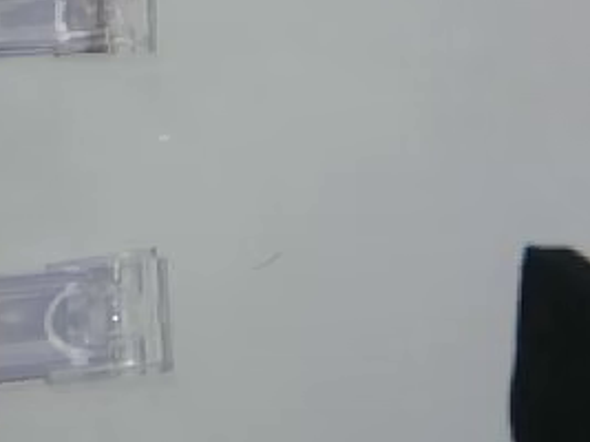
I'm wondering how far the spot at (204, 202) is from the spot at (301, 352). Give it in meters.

0.062 meters.

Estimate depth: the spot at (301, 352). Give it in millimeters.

342 millimeters.

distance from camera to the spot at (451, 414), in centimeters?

33.5 centimeters.

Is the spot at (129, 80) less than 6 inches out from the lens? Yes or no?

No.

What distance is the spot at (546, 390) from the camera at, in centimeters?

11.4 centimeters.

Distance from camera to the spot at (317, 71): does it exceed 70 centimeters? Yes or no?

No.

